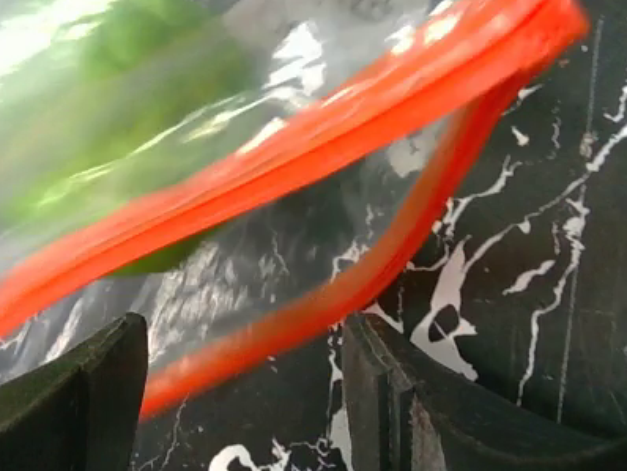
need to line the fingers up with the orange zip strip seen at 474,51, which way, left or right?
Right, that's it.
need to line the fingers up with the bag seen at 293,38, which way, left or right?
Right, that's it.
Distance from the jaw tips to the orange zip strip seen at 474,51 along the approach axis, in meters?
Approx. 0.013 meters.
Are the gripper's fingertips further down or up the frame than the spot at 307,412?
In the frame, the gripper's fingertips appear further up.
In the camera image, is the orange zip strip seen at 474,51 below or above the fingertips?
In the camera image, the orange zip strip seen at 474,51 is above the fingertips.
